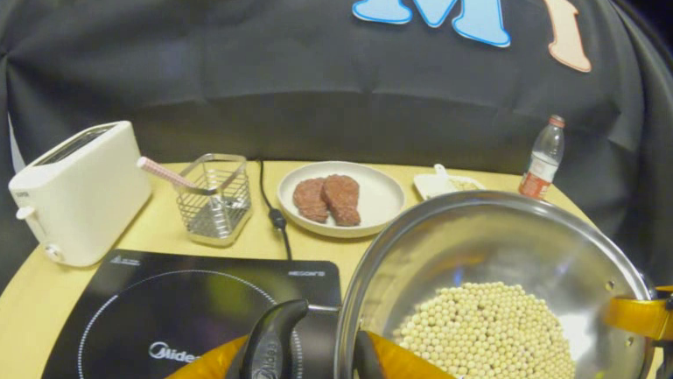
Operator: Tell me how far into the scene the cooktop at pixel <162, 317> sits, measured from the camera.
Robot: 19.8 centimeters
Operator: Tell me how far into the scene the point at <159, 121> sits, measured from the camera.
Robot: 51.6 centimeters
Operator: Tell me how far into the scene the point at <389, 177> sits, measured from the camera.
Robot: 52.7 centimeters
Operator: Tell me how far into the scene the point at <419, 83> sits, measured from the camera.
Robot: 53.1 centimeters
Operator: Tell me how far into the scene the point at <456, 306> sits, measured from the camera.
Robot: 19.4 centimeters
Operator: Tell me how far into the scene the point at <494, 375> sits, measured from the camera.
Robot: 13.7 centimeters
